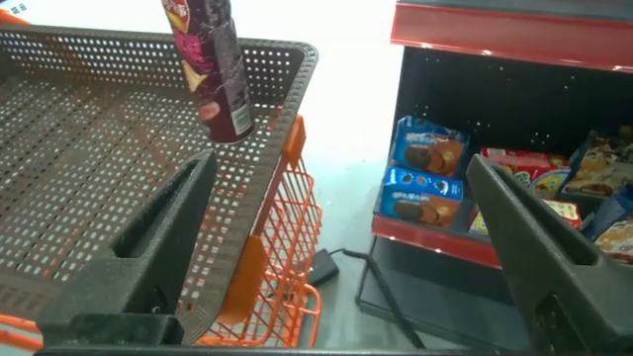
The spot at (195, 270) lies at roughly 299 millimeters from the camera.
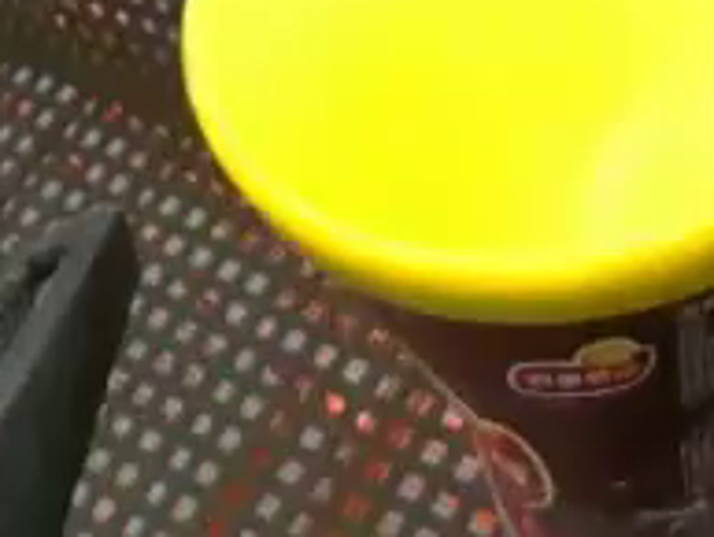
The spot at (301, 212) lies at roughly 96 millimeters from the camera.
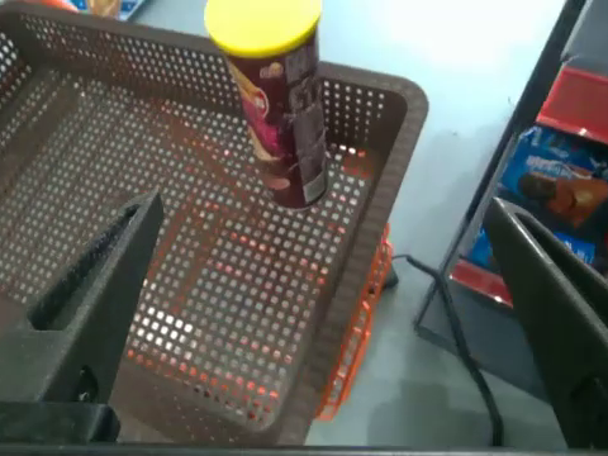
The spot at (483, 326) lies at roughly 1067 millimeters from the camera.
